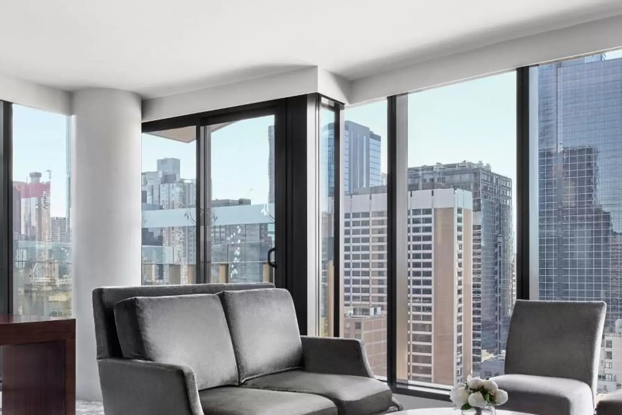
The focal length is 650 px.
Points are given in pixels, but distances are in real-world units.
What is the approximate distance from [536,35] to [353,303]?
2351 mm

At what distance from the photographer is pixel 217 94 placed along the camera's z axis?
221 inches

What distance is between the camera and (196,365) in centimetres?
314

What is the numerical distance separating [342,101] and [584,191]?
1.97 meters

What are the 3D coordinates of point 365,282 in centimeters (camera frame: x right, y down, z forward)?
(44, 61, 526)

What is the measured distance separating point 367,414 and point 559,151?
7.63 feet

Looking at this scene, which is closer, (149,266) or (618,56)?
(618,56)

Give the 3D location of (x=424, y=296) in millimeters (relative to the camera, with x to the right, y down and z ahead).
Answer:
(863, 686, 5003)

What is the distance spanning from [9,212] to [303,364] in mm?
2894

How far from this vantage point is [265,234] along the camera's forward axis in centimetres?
537

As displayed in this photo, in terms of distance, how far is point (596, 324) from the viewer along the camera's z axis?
3.94 meters

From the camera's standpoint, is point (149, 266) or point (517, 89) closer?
point (517, 89)

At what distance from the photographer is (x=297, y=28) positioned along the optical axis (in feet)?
14.2

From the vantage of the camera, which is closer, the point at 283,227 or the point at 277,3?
the point at 277,3

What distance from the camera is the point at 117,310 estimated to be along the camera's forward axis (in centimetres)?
306

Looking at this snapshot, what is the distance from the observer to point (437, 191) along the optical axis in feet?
16.6

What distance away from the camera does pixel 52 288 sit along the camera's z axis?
5447 millimetres

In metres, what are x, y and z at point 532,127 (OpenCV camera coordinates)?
(1.51, -0.54, 4.65)

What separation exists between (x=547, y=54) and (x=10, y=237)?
4285mm

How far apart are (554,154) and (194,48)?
8.55 feet

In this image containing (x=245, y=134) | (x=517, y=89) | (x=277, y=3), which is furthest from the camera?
(x=245, y=134)

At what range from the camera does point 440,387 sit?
486 centimetres

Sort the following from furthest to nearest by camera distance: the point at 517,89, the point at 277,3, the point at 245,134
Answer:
the point at 245,134
the point at 517,89
the point at 277,3
